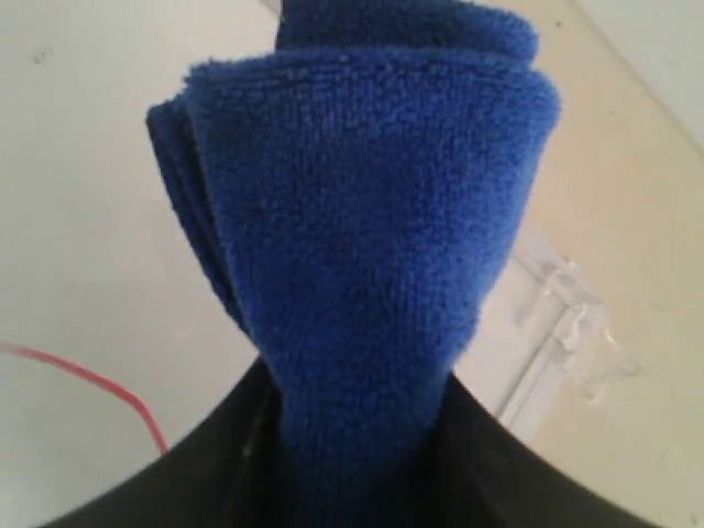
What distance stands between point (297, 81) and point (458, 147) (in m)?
0.02

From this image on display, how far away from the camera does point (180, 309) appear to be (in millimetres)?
161

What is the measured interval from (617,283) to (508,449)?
173mm

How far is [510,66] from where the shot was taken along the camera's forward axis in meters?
0.08

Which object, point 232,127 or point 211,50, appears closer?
point 232,127

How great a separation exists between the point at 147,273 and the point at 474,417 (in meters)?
0.11

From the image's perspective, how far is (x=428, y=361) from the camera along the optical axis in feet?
0.27

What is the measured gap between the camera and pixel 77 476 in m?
0.14

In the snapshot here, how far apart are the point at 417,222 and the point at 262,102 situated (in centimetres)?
2.7

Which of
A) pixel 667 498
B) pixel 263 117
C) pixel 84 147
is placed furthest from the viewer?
pixel 667 498

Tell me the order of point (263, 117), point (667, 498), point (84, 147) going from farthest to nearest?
point (667, 498) > point (84, 147) > point (263, 117)

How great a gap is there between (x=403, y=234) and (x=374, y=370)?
0.02 meters

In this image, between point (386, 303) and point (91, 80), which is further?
point (91, 80)

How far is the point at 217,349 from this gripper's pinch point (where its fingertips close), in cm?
5.9

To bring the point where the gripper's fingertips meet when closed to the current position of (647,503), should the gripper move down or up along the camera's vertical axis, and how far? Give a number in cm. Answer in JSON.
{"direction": "down", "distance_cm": 7.2}

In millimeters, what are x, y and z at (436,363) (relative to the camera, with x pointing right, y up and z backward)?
(13, -18, -82)

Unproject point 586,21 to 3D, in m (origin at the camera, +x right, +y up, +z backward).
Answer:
(0.105, 0.098, -0.243)

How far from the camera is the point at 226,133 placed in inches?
3.00

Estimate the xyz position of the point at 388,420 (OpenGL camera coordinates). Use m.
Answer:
(0.006, -0.026, -0.080)

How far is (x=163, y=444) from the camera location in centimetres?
15.4

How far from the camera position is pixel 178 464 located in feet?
0.24

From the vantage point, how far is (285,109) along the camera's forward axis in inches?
2.89

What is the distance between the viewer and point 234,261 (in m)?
0.08

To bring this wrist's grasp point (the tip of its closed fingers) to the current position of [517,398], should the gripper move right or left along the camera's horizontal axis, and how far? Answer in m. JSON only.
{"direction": "right", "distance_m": 0.062}

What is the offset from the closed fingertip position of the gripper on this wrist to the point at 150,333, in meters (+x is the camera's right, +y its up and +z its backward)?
(-0.057, 0.005, -0.037)
